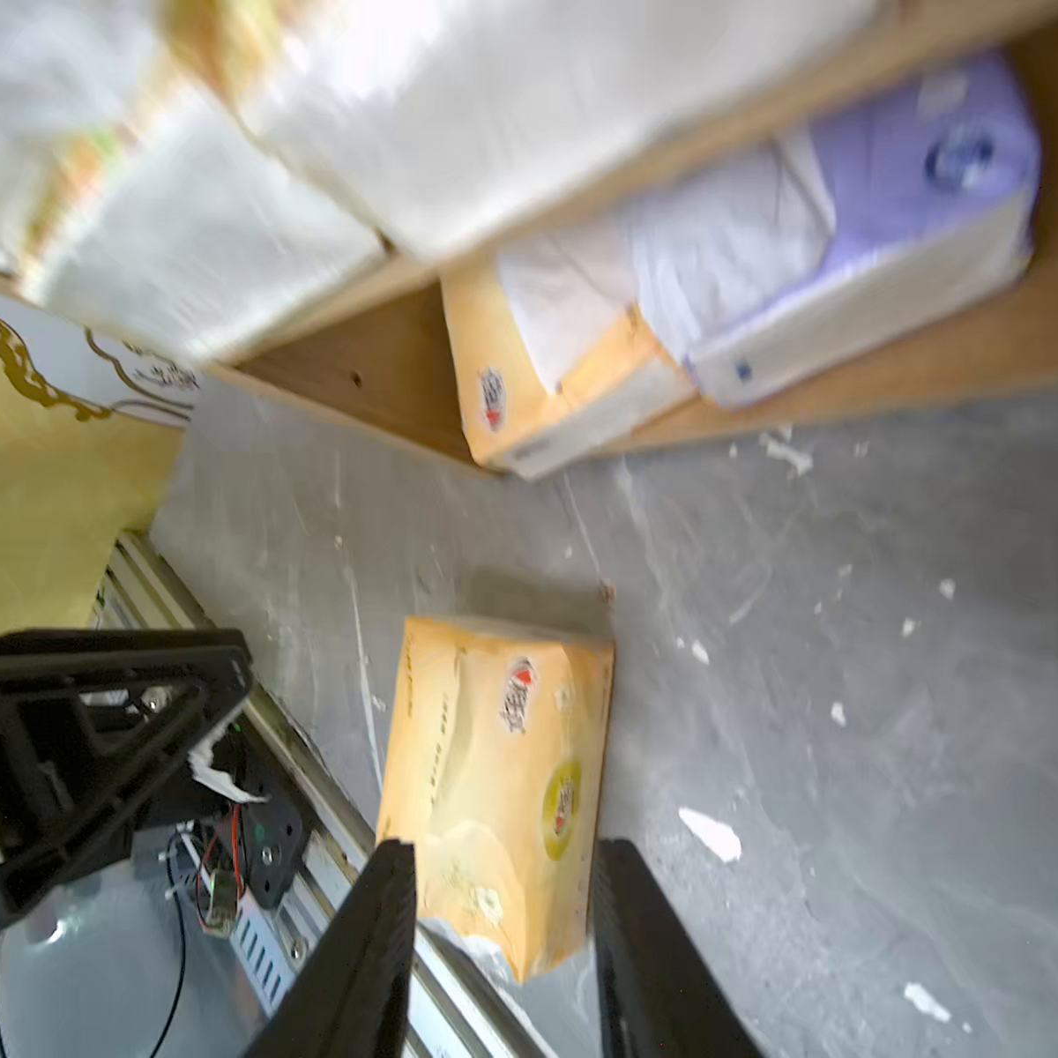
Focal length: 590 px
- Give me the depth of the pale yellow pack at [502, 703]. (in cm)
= 25.2
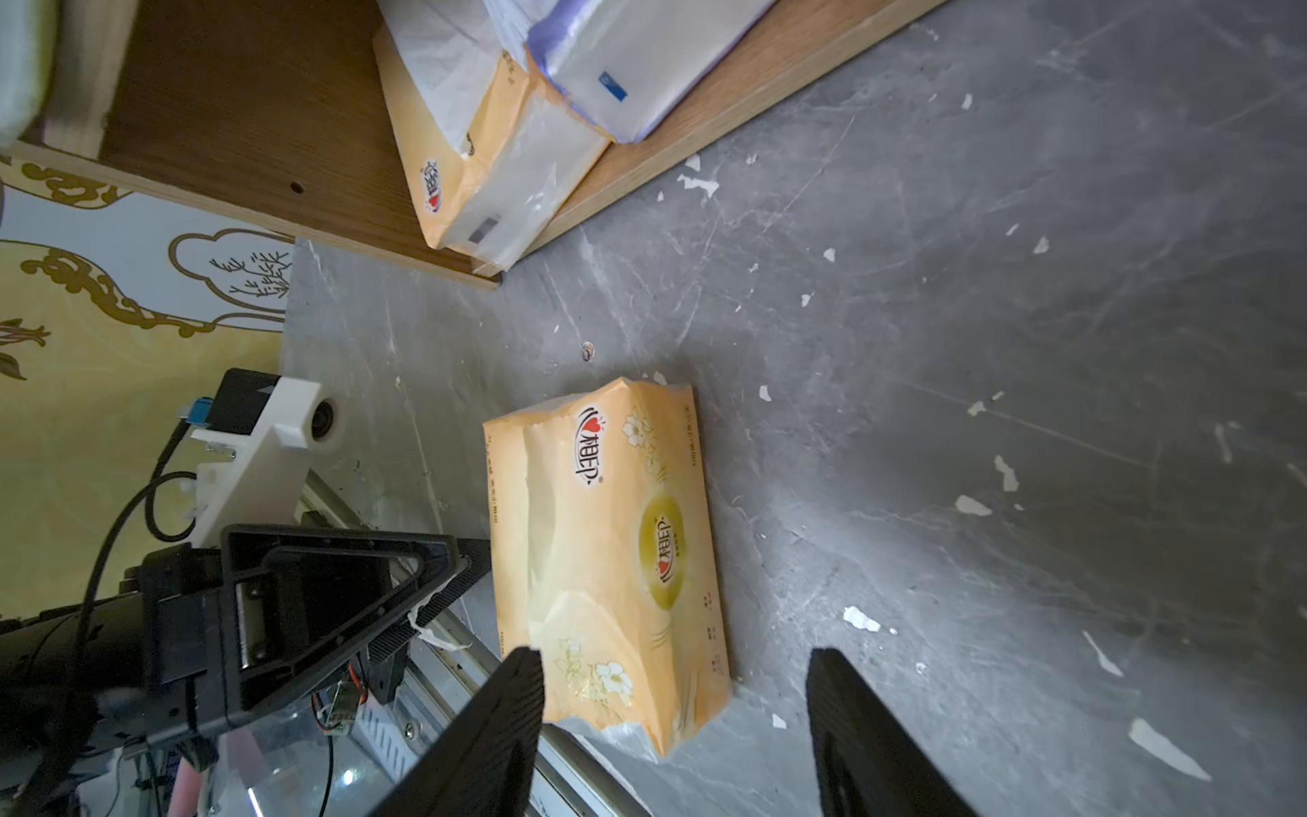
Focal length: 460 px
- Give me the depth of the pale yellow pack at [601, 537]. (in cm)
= 16.8
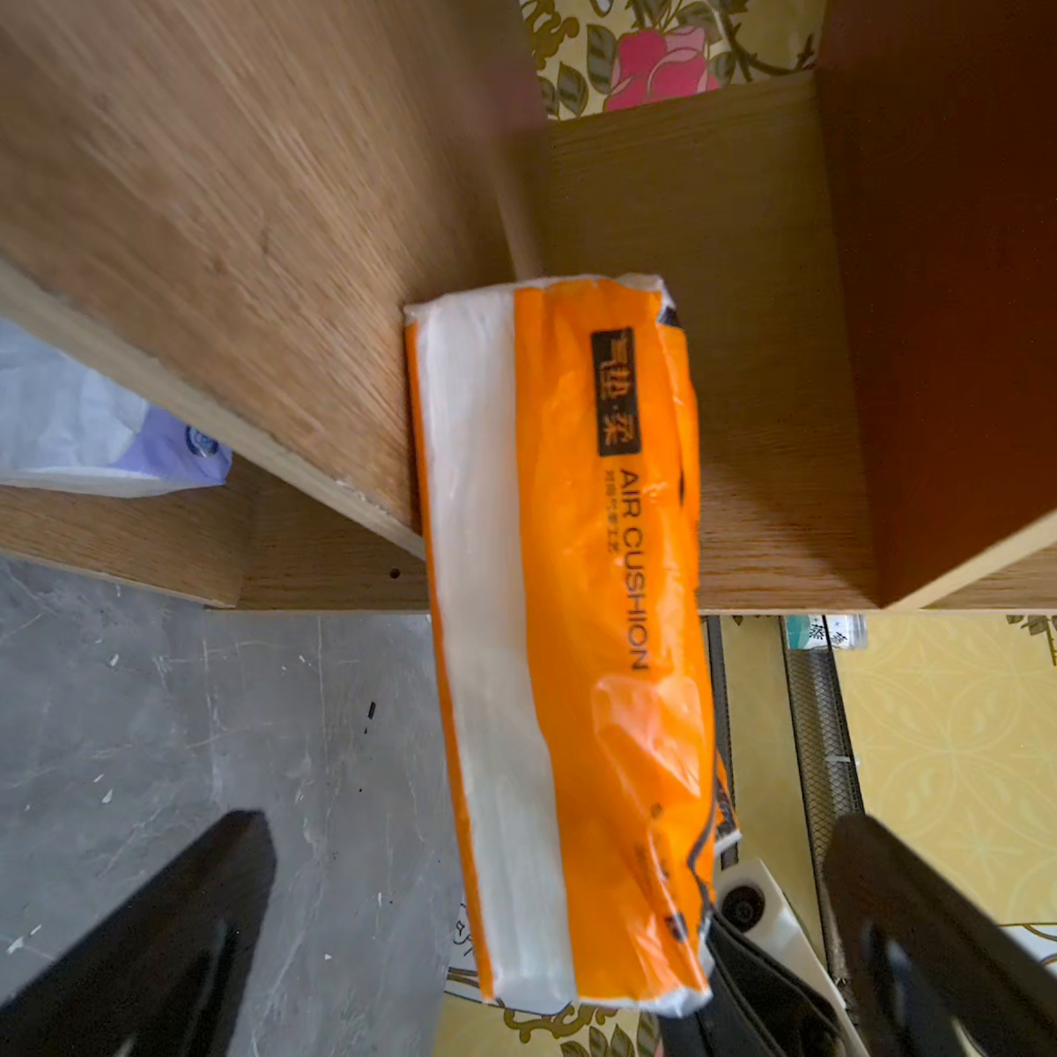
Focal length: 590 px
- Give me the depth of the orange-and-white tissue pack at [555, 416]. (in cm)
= 13.3
